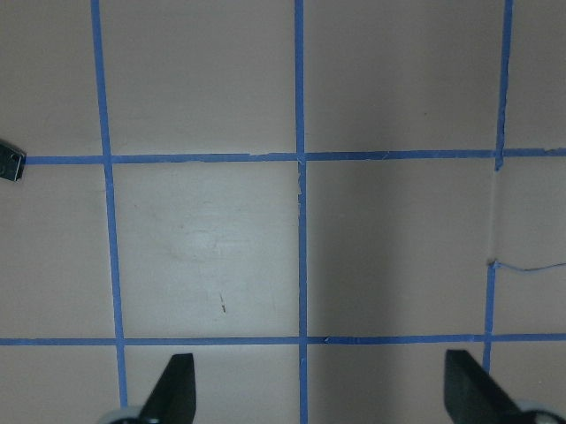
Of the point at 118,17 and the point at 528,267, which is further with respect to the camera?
the point at 528,267

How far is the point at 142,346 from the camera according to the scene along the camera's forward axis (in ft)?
1.78

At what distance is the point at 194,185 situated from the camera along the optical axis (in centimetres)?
51.2

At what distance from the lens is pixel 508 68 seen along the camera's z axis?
0.49 m

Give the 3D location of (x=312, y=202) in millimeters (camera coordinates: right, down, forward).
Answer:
(34, -14, 514)

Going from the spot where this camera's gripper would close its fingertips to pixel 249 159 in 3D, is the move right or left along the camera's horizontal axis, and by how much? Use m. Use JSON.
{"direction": "left", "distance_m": 0.056}

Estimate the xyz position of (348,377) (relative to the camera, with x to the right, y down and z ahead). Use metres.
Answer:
(0.083, 0.218, 0.545)

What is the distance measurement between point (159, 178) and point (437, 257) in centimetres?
36.4

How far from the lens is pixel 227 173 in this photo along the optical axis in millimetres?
510

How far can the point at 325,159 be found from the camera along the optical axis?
0.51m

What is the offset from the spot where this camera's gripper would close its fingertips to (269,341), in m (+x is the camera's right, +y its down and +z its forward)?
(-0.034, 0.111, 0.379)

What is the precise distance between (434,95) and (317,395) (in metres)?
0.41

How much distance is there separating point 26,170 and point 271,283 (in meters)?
0.34

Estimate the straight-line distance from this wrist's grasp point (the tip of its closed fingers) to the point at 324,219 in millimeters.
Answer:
361

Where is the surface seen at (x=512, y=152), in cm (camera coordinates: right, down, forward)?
(27.8, -7.5, 50.2)

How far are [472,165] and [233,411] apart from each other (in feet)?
1.47

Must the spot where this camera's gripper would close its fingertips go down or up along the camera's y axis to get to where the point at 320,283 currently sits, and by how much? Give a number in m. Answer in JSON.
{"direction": "down", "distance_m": 0.032}

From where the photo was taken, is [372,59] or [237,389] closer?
[372,59]

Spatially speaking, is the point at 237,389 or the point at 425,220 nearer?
the point at 425,220

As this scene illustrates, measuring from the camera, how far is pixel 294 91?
49.5 cm

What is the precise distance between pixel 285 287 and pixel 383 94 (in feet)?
0.89

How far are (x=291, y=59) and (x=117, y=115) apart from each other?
222 millimetres

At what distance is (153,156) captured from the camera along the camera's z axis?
50.8cm

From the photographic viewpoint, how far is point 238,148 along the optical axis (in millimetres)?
505

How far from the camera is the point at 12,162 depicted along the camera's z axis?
50.1cm
